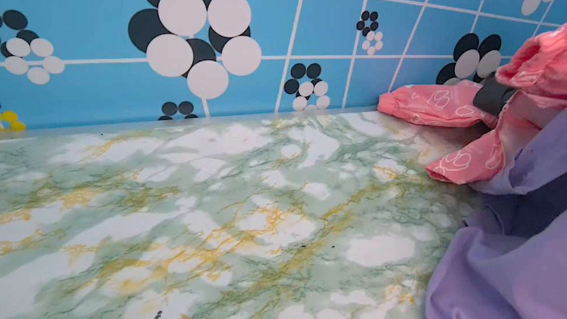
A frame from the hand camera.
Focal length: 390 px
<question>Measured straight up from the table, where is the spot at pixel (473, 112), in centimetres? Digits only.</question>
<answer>6.5</answer>
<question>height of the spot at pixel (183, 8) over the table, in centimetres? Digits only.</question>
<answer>12.8</answer>
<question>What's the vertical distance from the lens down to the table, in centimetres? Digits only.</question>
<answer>33.3</answer>
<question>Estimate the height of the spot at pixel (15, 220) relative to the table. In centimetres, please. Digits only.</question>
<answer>0.0</answer>
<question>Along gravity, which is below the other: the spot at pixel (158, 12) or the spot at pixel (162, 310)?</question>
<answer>spot at pixel (162, 310)</answer>
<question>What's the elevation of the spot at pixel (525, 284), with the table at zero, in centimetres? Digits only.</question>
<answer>8.6</answer>
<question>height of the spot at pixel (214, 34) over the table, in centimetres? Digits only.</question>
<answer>9.8</answer>
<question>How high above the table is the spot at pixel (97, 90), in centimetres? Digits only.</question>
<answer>2.7</answer>
